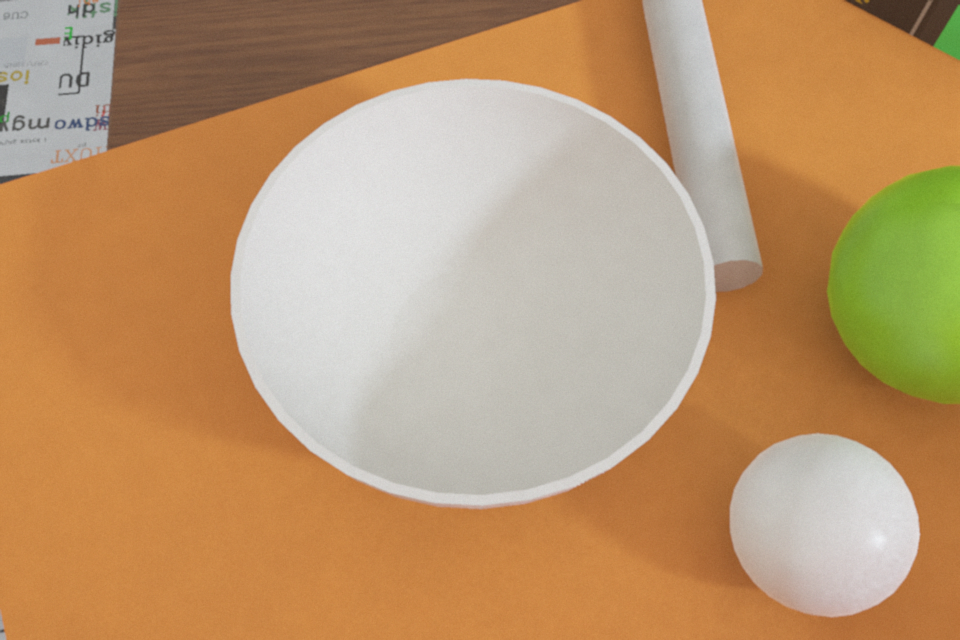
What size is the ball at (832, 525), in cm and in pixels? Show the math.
Actual size ≈ 5.5 cm
Edge pixels: (730, 525), (918, 525)
Apparent size = 918 - 730 = 188 px
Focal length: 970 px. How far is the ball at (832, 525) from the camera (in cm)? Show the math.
Depth = focal length · actual size / apparent size = 970 · 5.5 / 188 = 28.4 cm
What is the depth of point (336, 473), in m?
0.346
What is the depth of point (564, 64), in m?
0.429
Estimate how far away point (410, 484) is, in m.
0.309
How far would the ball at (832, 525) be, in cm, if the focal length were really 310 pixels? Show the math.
Depth = focal length · actual size / apparent size = 310 · 5.5 / 188 = 9.1 cm
